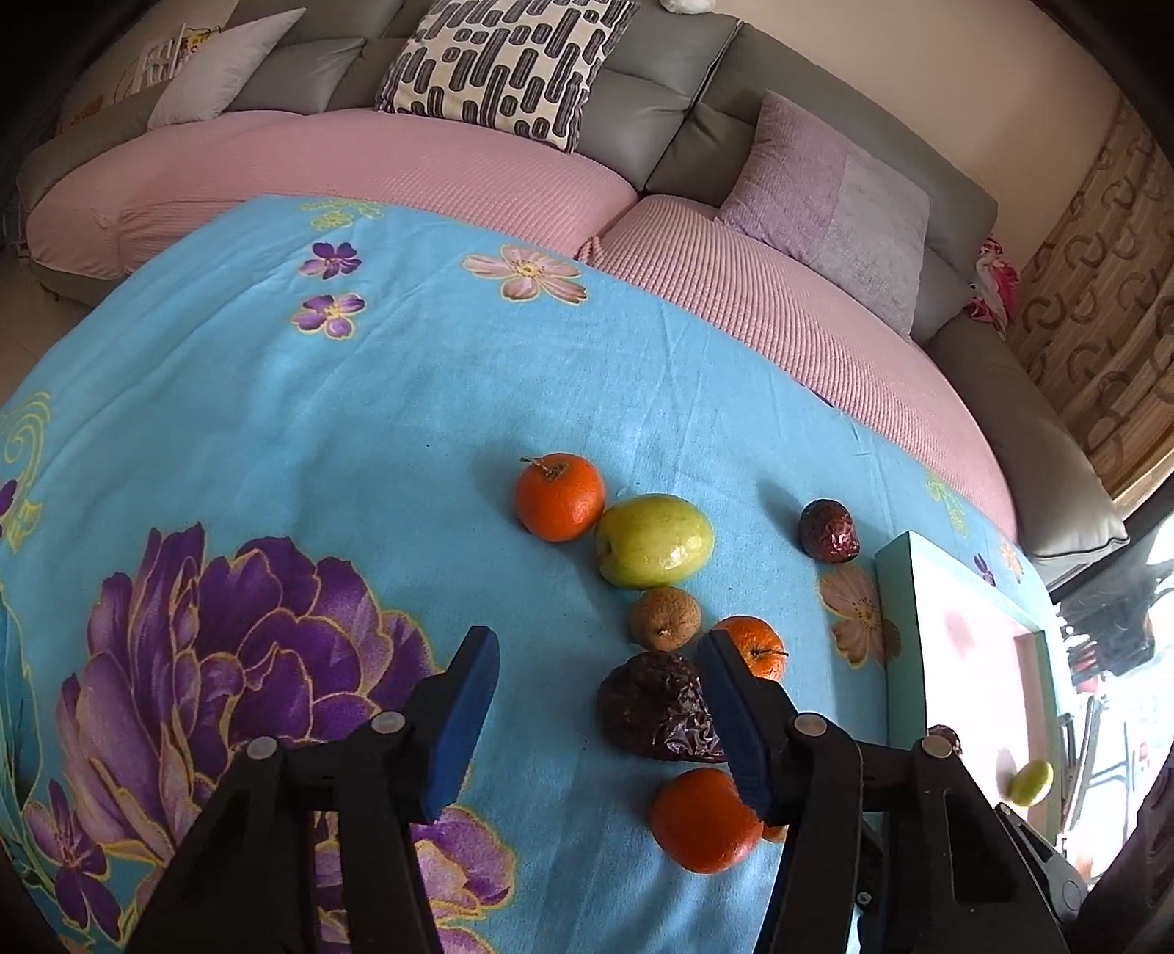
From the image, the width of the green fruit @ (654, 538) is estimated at 0.05 m.
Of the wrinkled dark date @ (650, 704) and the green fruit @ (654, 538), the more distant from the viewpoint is the green fruit.
